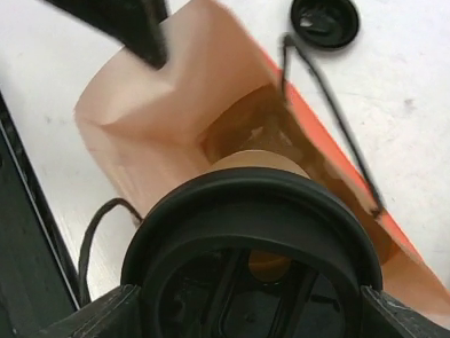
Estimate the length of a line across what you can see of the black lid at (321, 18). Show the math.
Actual span ~ 8.7 cm
Edges: (290, 18), (358, 18)
Apparent span = 358 - 290 = 68 px
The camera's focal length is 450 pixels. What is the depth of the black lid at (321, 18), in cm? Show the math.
Distance from the camera = focal length * actual span / apparent span = 450 * 8.7 / 68 = 57.6 cm
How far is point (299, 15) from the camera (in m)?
0.556
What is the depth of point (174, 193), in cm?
13.9
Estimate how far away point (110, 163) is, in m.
0.310
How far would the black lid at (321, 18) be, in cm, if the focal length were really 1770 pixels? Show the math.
Distance from the camera = focal length * actual span / apparent span = 1770 * 8.7 / 68 = 226.5 cm
